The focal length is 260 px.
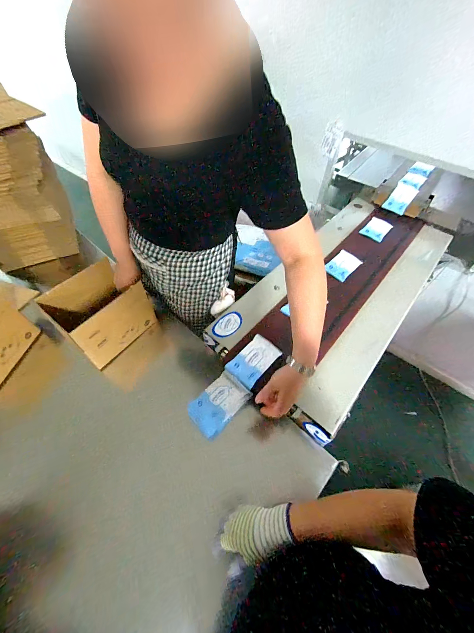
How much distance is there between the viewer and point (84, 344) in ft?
2.296

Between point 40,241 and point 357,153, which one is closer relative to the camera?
point 40,241

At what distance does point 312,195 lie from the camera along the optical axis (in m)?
1.540

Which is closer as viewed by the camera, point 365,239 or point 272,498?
point 272,498

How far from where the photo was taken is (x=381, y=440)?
3.697 ft

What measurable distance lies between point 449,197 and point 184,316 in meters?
1.317

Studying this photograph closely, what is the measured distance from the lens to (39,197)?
0.916 metres

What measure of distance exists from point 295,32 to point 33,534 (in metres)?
1.933

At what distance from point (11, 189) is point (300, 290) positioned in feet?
3.366

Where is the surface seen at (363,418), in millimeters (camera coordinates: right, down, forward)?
(553, 443, 1174)

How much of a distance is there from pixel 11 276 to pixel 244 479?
1152 mm

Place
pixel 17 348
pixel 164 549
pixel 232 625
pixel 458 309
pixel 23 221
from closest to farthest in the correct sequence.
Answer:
1. pixel 232 625
2. pixel 164 549
3. pixel 17 348
4. pixel 23 221
5. pixel 458 309

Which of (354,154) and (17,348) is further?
(354,154)

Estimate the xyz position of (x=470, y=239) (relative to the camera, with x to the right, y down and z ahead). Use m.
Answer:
(1.174, -0.389, 1.325)

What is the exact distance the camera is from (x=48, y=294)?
729 millimetres

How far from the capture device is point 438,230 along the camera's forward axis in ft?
4.186

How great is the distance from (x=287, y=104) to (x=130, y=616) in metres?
1.994

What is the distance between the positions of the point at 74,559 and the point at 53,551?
2.06 inches

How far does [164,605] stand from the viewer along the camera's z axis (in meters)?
0.671

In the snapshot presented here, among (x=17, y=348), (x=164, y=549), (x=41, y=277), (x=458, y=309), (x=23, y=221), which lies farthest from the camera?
(x=458, y=309)

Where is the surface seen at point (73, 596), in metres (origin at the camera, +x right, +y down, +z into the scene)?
(-0.363, 0.618, 0.603)

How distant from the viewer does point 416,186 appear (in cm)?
137.0

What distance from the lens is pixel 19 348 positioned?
81.7 cm
